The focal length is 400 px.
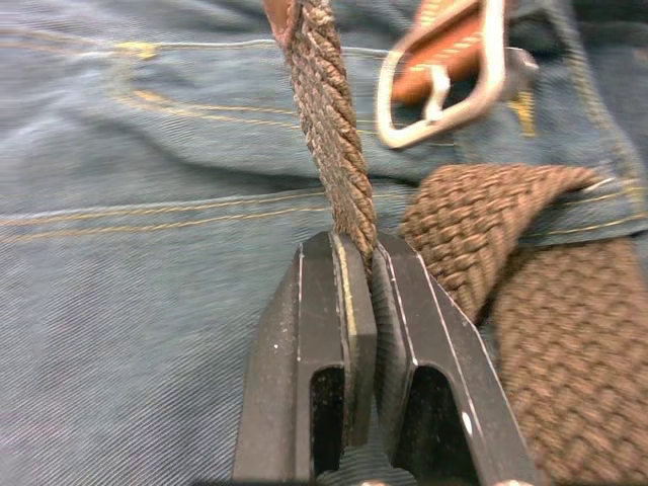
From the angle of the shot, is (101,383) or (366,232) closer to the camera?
(366,232)

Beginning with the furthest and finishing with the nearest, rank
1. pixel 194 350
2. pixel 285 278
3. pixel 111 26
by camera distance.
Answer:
pixel 111 26
pixel 194 350
pixel 285 278

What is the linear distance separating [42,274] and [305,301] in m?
0.105

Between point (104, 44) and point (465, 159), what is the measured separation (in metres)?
0.155

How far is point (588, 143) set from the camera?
121 mm

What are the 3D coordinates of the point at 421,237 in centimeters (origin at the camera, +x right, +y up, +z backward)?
(2.6, 0.1, -10.3)

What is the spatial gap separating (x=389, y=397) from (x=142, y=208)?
104 millimetres

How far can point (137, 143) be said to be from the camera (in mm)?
143

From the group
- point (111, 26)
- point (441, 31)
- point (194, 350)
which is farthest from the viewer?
point (111, 26)

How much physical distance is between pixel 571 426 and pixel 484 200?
0.051m

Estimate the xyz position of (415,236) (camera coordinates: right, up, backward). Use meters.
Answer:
(0.025, 0.001, -0.105)

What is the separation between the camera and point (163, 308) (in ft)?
0.385

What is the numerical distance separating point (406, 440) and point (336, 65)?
0.064m

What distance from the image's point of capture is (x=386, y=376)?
64 millimetres

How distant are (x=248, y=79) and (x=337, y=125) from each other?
9.3 centimetres

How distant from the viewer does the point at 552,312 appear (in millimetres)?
96

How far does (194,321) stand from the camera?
0.377 ft

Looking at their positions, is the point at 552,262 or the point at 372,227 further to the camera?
the point at 552,262

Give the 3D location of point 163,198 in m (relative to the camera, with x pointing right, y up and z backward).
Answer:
(-0.052, 0.014, -0.133)

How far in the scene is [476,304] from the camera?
0.089 m

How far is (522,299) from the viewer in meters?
0.100

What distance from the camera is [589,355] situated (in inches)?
3.42
